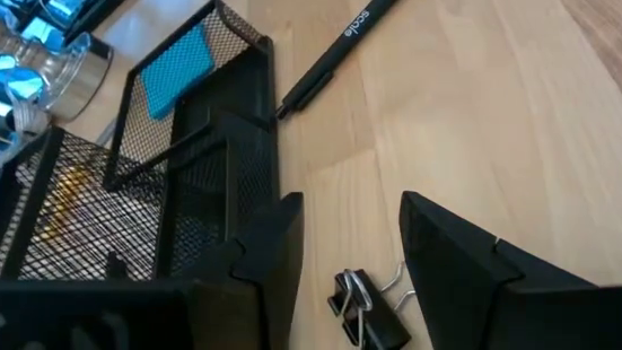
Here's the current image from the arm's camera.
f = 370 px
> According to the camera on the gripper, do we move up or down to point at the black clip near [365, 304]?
Down, in the camera frame.
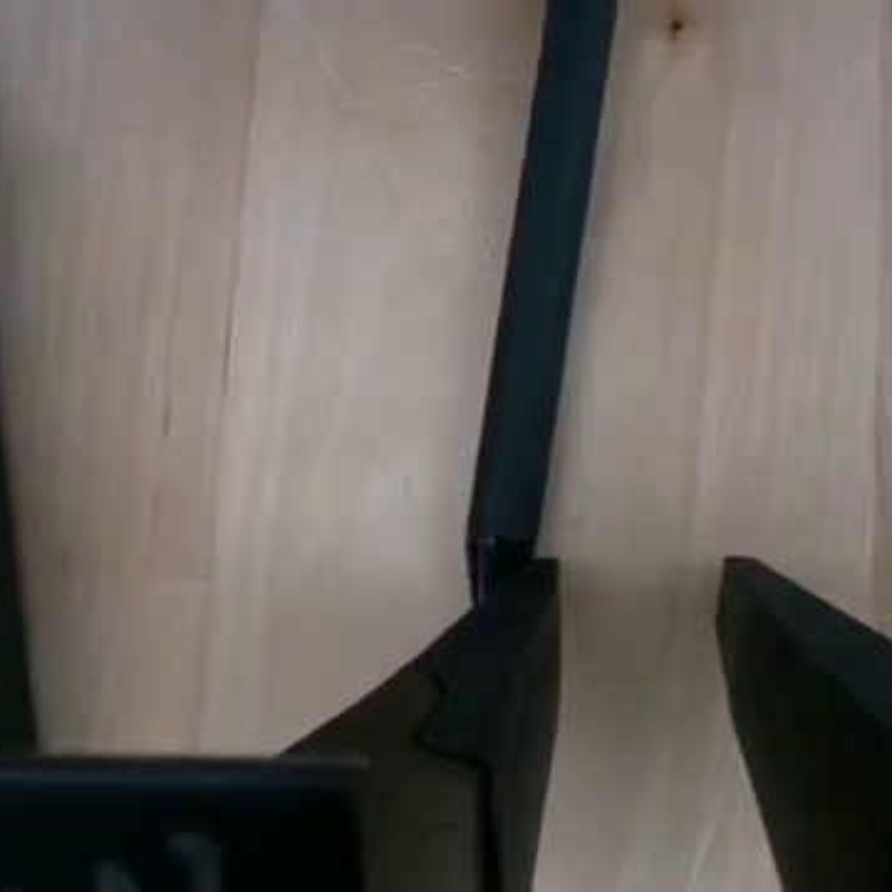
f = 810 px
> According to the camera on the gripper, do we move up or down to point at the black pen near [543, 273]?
Up, in the camera frame.
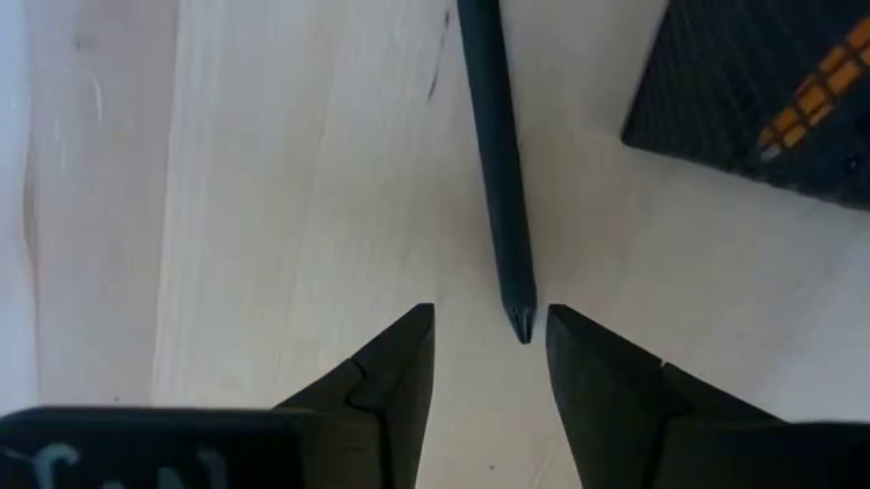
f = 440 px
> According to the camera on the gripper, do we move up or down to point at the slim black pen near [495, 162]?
Up, in the camera frame.
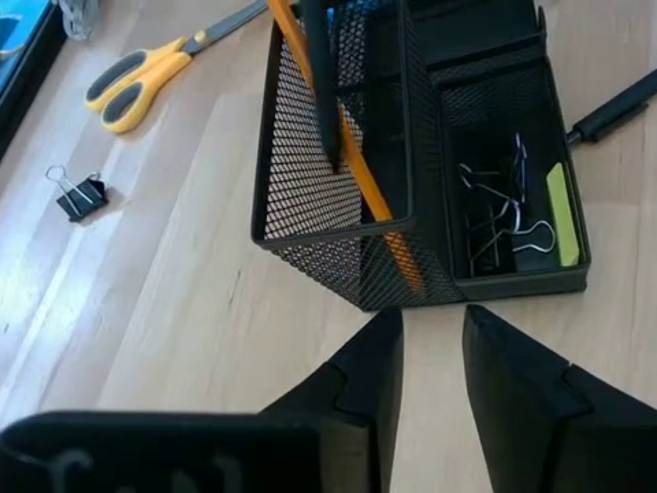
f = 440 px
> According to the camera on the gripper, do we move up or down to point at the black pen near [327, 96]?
Up, in the camera frame.
